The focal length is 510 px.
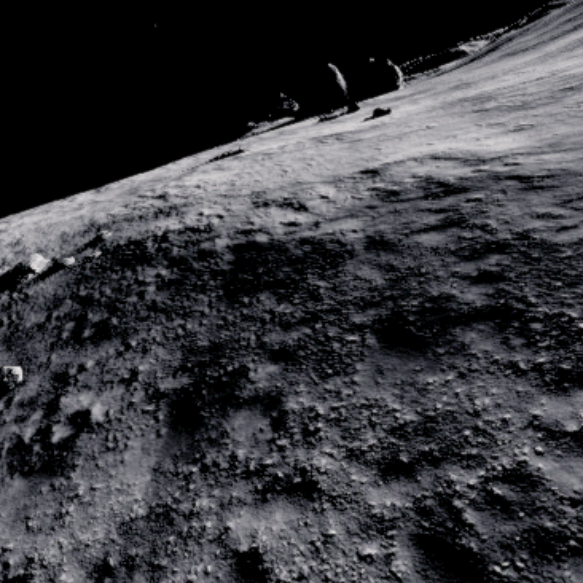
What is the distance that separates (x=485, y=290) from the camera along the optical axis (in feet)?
29.0

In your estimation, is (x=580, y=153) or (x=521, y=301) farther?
(x=580, y=153)

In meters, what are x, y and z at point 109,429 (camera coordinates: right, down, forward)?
(-3.28, 2.43, 10.50)

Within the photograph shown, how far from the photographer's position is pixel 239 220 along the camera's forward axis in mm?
18514

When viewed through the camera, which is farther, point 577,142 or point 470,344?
point 577,142

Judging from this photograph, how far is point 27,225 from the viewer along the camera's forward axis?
32096 millimetres

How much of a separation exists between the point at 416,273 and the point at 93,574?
23.2 ft

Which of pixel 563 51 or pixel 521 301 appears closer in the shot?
pixel 521 301

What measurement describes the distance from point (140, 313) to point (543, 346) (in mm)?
10768

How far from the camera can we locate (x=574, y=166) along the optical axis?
1180cm

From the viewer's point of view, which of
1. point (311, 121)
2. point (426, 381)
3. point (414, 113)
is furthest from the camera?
point (311, 121)

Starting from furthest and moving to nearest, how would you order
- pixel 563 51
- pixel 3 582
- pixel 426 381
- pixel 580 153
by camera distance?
pixel 563 51, pixel 580 153, pixel 3 582, pixel 426 381

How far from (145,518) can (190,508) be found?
0.75 metres

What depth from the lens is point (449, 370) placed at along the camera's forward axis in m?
7.67

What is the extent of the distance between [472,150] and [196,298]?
10.2 m

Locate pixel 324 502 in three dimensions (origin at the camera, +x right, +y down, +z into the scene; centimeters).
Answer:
(45, 254, 677)

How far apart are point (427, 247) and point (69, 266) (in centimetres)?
1446

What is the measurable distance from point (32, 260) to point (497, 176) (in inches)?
706

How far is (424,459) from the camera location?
6.55 metres

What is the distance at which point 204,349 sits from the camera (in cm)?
1172

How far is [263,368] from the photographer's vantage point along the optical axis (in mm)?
10055

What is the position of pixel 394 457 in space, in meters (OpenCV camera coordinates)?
(1.35, 2.08, 6.82)

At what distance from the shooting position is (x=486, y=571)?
507cm
